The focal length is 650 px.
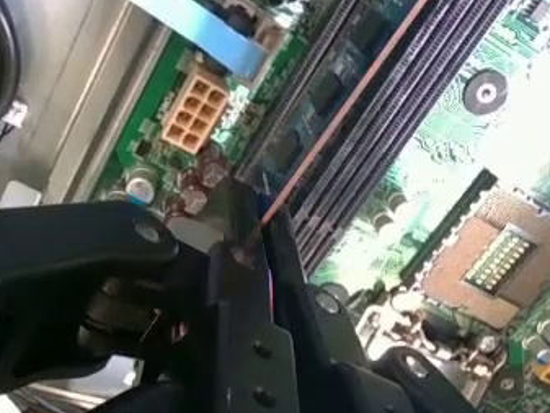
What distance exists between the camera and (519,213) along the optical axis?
0.637 ft

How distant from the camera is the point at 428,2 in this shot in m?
0.160

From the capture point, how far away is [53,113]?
0.585ft

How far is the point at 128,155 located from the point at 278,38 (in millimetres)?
50

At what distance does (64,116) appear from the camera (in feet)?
0.587

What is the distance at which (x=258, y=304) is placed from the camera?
10.8 centimetres

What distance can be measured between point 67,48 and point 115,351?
9.8 centimetres

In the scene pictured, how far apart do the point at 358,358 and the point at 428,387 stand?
0.52 inches

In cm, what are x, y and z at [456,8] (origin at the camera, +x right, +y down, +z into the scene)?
(4.3, -4.7, 16.1)

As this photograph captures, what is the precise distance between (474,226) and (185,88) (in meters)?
0.094

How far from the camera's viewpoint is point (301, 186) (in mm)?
177

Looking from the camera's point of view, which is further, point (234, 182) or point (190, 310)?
point (234, 182)

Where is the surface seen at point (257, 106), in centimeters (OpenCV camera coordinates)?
(-0.5, -2.5, 16.7)

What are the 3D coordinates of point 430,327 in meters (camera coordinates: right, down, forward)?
(0.049, 0.039, 0.208)

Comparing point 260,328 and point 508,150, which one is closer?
point 260,328

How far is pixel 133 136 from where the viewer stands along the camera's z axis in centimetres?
17.1

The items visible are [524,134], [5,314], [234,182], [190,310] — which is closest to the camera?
[5,314]

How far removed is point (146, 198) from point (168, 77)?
32 millimetres

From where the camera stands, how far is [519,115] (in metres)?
0.182

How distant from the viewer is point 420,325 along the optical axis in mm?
205

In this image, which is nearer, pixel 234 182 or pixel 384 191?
pixel 234 182

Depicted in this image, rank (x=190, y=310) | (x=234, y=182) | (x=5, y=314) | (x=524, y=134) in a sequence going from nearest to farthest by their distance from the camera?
(x=5, y=314) < (x=190, y=310) < (x=234, y=182) < (x=524, y=134)

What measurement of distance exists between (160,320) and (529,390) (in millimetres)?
166
